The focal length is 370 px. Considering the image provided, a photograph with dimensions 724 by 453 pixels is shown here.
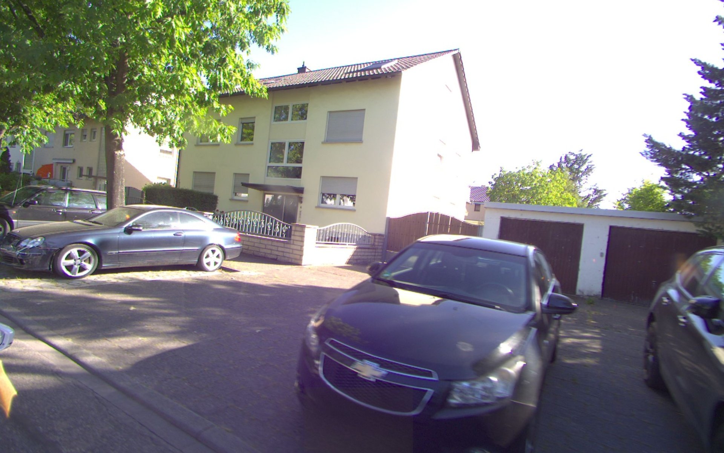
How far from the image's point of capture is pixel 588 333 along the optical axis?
649cm

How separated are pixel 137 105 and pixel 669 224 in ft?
48.6

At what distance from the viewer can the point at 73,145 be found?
2894 cm

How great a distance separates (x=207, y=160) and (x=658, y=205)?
22206 mm

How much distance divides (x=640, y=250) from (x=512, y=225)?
11.8 feet

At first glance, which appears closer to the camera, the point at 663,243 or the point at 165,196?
the point at 663,243

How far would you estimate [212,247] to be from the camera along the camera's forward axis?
887 centimetres

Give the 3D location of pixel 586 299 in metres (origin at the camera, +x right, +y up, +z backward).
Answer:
(6.69, -1.80, -11.16)

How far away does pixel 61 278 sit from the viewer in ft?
21.7

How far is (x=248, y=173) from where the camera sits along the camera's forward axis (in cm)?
1898

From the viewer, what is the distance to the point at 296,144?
19348 millimetres

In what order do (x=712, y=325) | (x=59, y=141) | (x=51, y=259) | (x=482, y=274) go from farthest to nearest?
1. (x=59, y=141)
2. (x=51, y=259)
3. (x=482, y=274)
4. (x=712, y=325)

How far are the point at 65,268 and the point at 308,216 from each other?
35.5 ft

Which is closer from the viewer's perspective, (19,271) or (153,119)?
(19,271)

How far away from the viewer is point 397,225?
14663 millimetres

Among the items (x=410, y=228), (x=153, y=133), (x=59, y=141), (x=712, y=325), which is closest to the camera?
(x=712, y=325)

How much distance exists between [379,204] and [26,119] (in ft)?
47.4

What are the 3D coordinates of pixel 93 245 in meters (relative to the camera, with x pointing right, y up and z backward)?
(-4.92, -0.15, -6.78)

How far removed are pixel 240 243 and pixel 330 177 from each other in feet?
24.6

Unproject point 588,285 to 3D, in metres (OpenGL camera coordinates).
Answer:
(6.84, -1.42, -11.30)

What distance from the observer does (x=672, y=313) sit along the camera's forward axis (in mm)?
3680

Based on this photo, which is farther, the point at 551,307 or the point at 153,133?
the point at 153,133

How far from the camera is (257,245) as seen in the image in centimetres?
1166
